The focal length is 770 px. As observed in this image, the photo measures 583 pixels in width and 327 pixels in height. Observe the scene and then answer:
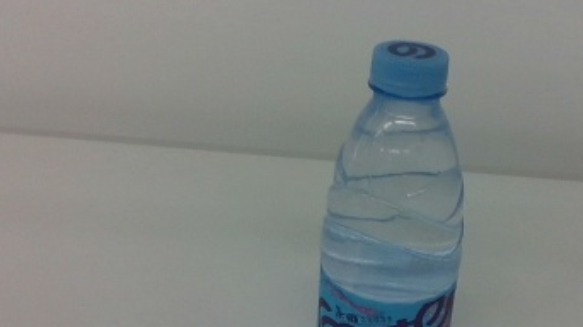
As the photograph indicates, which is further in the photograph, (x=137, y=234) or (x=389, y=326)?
(x=137, y=234)

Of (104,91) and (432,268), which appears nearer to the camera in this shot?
(432,268)

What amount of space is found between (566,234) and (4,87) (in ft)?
1.49

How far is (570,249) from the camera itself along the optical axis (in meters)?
0.51

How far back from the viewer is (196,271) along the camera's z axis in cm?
46.6

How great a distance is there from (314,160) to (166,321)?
0.23 metres

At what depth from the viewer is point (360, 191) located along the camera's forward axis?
32.7cm

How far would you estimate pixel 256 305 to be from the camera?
43.9cm

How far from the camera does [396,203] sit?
32.4cm

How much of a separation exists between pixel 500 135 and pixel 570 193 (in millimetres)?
76

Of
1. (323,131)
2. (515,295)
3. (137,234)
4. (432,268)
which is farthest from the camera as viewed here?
(323,131)

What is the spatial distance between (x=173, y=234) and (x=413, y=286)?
0.698 ft

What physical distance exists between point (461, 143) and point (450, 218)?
0.31m

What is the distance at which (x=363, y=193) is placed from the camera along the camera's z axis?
327 mm

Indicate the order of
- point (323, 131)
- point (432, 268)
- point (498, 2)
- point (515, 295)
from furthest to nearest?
point (323, 131) > point (498, 2) > point (515, 295) > point (432, 268)

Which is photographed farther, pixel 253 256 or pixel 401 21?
pixel 401 21

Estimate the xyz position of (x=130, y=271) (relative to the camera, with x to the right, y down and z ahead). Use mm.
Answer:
(-95, 64, 462)

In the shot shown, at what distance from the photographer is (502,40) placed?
0.59m

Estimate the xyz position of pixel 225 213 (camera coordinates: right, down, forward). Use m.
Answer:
(-0.045, 0.035, 0.533)

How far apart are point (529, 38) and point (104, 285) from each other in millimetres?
362

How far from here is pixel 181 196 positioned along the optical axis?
550mm

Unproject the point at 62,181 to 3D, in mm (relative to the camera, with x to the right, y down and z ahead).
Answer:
(-161, 13, 560)

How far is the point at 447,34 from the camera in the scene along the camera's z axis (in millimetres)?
593
